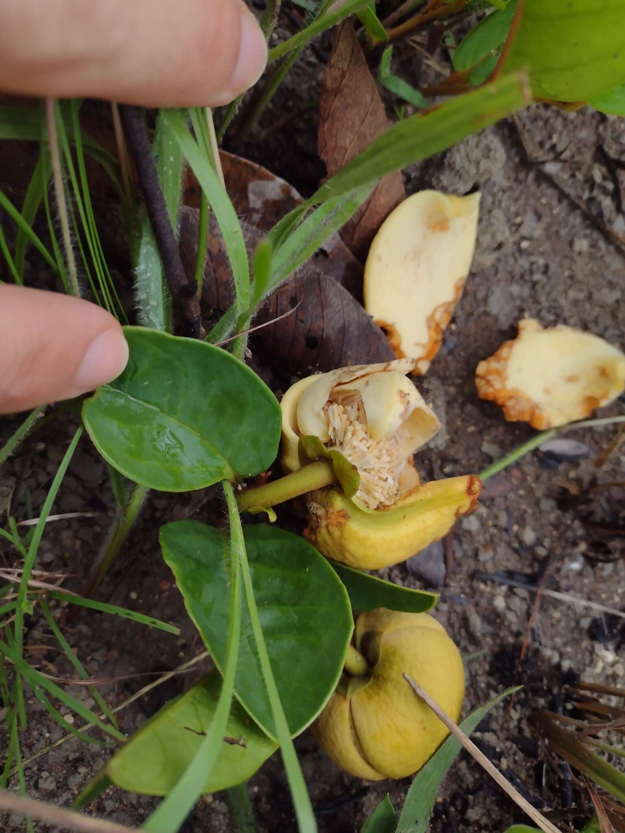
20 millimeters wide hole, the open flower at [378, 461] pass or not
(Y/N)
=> N
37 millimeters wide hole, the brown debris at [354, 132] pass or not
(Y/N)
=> Y
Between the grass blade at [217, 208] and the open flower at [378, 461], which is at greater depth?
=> The open flower
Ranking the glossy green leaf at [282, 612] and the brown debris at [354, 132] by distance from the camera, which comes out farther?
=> The brown debris
